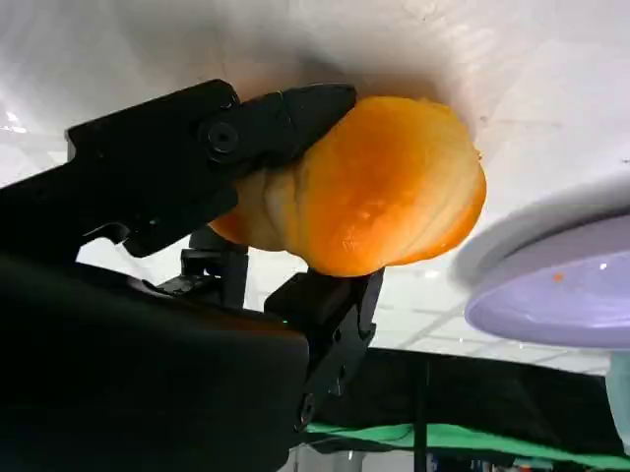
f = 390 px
Straight-line distance, the spot at pixel 554,437 to the spot at pixel 423,442 in cm? Return JSON. -> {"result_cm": 26.3}
From the camera's point of view, is the spot at pixel 16,86 or the spot at pixel 554,437 farther away? Return JSON. -> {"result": "spot at pixel 554,437"}
Please tell me the depth of the spot at pixel 396,283 as seen from the camera. (in cm) Return JSON. -> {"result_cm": 27.8}
In this picture, how far from the camera is the spot at pixel 418,276 in cm? Return JSON. -> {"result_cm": 26.2}
